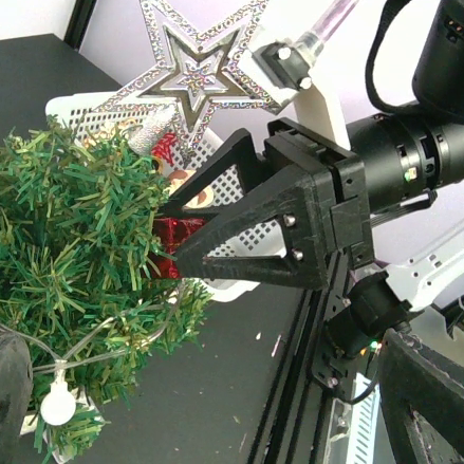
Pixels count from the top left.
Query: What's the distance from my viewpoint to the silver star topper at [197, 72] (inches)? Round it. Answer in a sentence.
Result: The silver star topper at [197, 72] appears at a camera distance of 7 in.
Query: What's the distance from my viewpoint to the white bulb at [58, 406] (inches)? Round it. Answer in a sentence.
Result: The white bulb at [58, 406] appears at a camera distance of 7 in.
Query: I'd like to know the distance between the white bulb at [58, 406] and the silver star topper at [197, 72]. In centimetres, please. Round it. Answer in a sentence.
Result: The vector from the white bulb at [58, 406] to the silver star topper at [197, 72] has a length of 16 cm.
